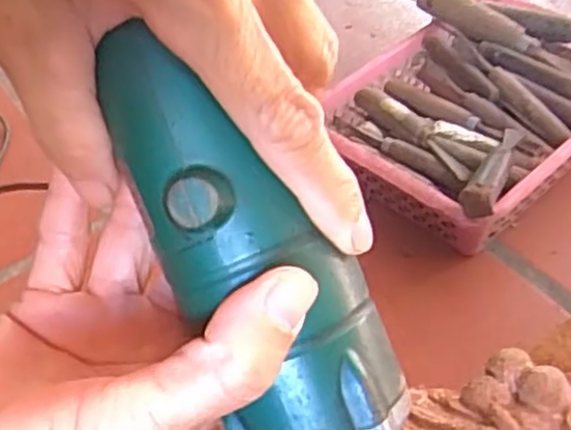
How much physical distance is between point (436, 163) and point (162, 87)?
512 mm

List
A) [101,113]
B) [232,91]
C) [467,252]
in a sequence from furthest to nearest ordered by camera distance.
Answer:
[467,252]
[101,113]
[232,91]

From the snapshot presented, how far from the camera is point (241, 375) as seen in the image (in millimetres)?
173

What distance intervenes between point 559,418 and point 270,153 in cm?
19.3

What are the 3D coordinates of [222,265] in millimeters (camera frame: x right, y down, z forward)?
(-16, 13, 189)

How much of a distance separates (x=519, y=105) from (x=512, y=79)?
0.033 meters

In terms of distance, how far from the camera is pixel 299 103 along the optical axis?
0.586 feet

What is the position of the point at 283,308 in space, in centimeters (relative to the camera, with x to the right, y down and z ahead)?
(0.0, 2.3, 17.8)

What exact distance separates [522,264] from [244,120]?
0.547m

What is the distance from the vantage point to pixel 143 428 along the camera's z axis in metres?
0.174

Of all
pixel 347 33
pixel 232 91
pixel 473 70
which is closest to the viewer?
pixel 232 91

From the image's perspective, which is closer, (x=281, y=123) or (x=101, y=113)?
(x=281, y=123)

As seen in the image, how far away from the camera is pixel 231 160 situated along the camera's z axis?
0.606ft

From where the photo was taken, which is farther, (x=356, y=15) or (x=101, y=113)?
(x=356, y=15)

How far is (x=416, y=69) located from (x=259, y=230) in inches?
24.70

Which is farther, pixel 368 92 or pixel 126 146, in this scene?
pixel 368 92

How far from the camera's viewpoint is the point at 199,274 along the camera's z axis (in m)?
0.192

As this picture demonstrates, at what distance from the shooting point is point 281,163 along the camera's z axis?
0.593ft

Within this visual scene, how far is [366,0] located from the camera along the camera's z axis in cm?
103.3

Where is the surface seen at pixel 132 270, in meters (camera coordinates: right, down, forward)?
(-0.049, 0.018, 0.238)

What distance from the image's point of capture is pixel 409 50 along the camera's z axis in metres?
0.795

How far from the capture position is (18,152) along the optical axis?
34.50 inches

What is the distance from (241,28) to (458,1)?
0.682 metres
